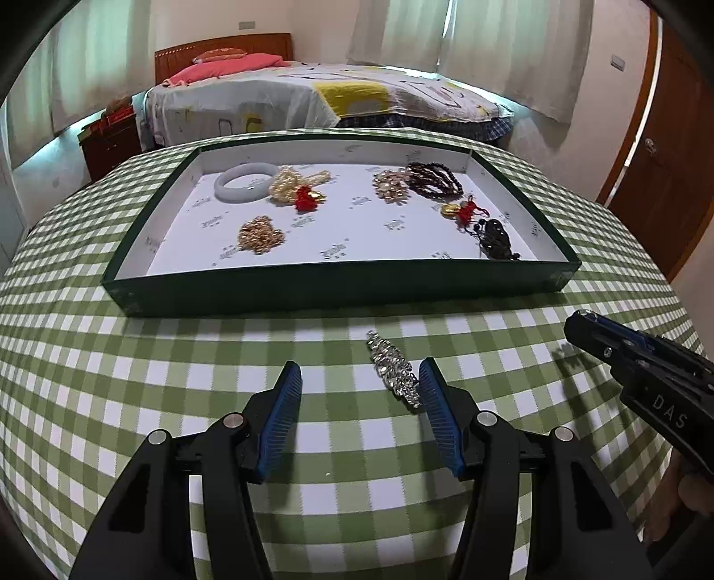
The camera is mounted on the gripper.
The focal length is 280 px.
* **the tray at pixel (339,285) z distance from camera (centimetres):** 13.9
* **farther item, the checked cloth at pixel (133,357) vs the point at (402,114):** point at (402,114)
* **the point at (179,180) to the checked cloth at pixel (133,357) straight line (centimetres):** 17.4
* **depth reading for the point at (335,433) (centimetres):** 11.1
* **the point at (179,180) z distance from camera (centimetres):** 20.0
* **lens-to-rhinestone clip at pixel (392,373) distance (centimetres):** 12.9
